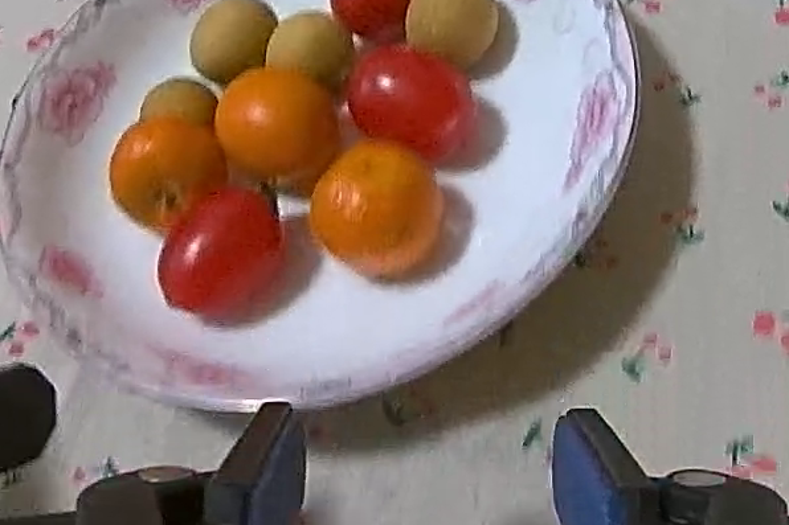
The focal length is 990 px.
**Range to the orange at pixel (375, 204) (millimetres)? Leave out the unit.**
247

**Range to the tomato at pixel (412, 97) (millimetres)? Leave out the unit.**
266

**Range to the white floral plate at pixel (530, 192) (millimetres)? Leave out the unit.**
263

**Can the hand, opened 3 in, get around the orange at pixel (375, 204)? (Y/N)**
Y.

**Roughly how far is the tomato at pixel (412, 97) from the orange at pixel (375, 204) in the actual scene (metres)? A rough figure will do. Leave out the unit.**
0.04

